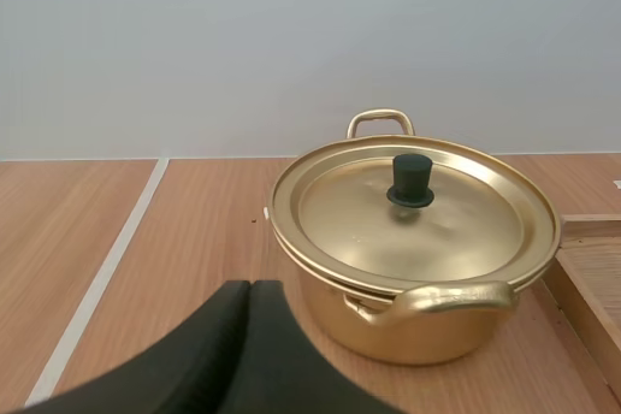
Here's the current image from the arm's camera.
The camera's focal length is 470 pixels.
To fit around the gold pot at column 419, row 237, the fingers should spread sixteen centimetres.
In this image, the depth of the gold pot at column 419, row 237 is roughly twenty-five centimetres.
The depth of the gold lid at column 489, row 226 is twenty-six centimetres.
